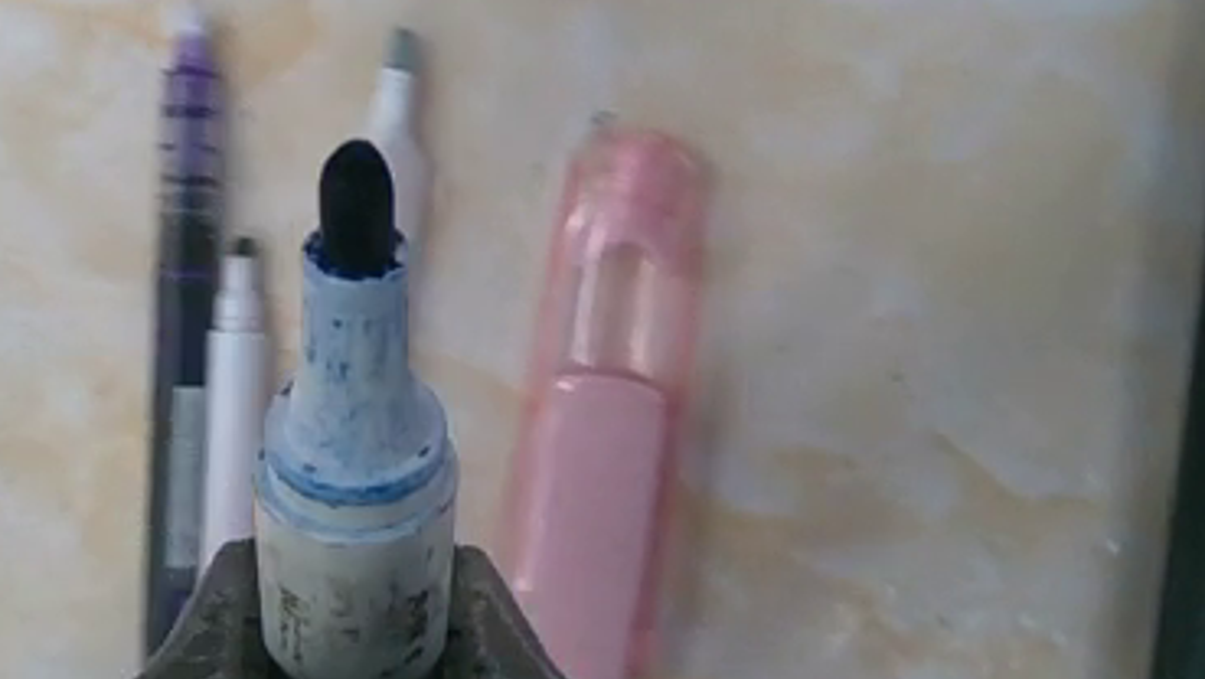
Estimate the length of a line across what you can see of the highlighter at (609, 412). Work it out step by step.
True size ~ 2.4 cm
Opposite edges: (529, 401), (681, 423)
Size in the image = sqrt((681 - 529)**2 + (423 - 401)**2) = 154 px
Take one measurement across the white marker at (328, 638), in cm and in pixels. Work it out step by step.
True size ~ 1.4 cm
Opposite edges: (266, 638), (445, 638)
Size in the image = 445 - 266 = 179 px
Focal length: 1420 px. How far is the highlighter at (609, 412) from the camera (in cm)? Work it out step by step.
Depth = focal length * true size / size in the image = 1420 * 2.4 / 154 = 22.1 cm
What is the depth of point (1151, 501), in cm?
21.4
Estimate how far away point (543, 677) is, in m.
0.10
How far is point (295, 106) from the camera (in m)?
0.23
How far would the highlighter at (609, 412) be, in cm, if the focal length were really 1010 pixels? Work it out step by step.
Depth = focal length * true size / size in the image = 1010 * 2.4 / 154 = 15.7 cm
